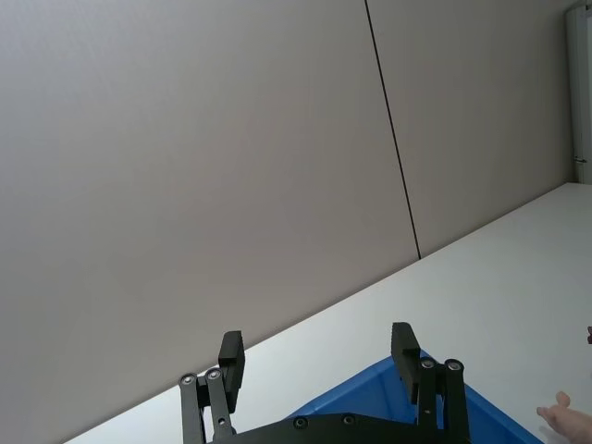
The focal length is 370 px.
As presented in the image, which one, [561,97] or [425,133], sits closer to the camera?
[425,133]

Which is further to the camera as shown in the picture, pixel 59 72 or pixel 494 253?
pixel 494 253

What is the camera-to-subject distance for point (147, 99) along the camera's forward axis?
46.4 centimetres

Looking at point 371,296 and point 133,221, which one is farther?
point 371,296

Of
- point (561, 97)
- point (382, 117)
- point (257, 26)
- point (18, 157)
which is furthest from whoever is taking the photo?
point (561, 97)

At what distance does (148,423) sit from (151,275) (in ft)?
0.630

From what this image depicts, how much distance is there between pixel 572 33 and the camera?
69.6 cm

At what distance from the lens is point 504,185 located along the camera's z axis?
732 millimetres

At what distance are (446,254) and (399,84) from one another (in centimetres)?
31.3

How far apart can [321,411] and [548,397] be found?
0.754 feet

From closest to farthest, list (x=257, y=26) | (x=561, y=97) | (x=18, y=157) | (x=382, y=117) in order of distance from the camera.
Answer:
1. (x=18, y=157)
2. (x=257, y=26)
3. (x=382, y=117)
4. (x=561, y=97)

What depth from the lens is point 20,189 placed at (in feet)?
1.397

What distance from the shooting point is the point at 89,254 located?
46.5cm

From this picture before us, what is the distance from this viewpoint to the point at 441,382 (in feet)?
0.509

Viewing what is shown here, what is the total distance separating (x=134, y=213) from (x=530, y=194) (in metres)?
0.765

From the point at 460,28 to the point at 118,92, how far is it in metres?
0.560

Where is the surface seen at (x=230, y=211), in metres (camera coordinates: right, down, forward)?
(-0.097, -0.008, 0.528)

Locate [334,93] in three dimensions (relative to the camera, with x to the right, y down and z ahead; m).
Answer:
(0.057, -0.189, 0.561)

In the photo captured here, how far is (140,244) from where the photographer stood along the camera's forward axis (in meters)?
0.487

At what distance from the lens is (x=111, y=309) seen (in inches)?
19.13

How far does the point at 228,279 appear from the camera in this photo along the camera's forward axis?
544 mm

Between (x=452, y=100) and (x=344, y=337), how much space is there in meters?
0.451

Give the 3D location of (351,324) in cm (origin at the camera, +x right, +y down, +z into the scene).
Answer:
(8.1, 16.4, 55.6)
